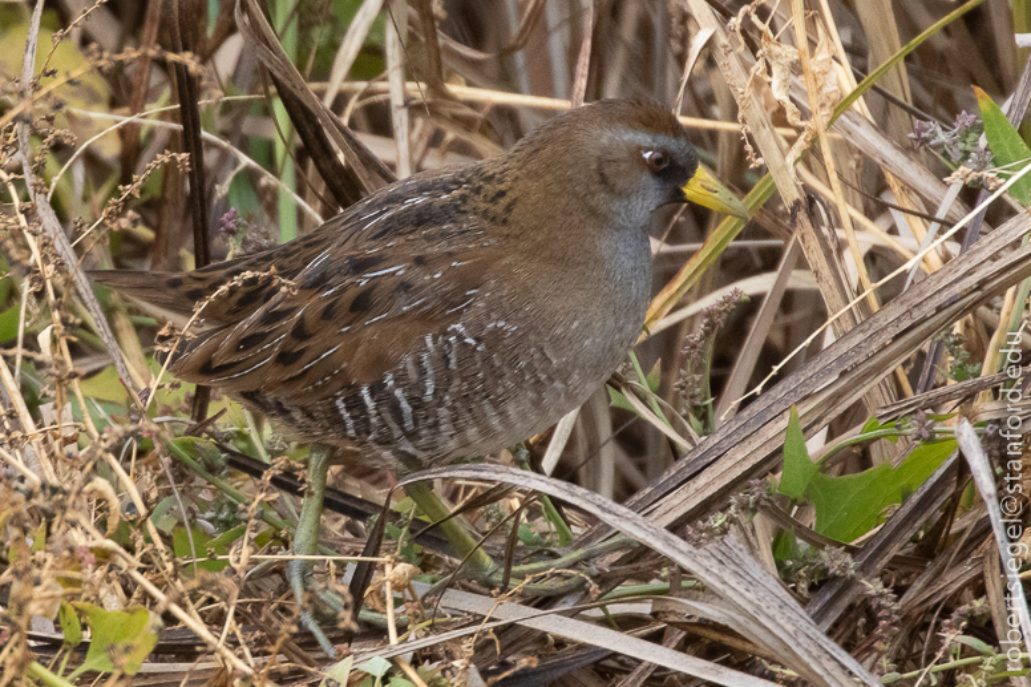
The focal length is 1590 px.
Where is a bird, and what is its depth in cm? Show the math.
Pixel: (443, 296)
Edges: (177, 376), (714, 180)
Apparent size = √((714 - 177)² + (376 - 180)²) = 572 px
Real size ≈ 17.4 cm
Depth = focal length · real size / apparent size = 1590 · 17.4 / 572 = 48.4 cm
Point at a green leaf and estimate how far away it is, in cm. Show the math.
Pixel: (870, 492)
Edges: (816, 521), (954, 447)
Apparent size = √((954 - 816)² + (521 - 447)²) = 157 px
Real size ≈ 4.3 cm
Depth = focal length · real size / apparent size = 1590 · 4.3 / 157 = 43.5 cm
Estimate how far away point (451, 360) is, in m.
0.465
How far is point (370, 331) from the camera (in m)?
0.472
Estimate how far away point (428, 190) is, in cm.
50.2
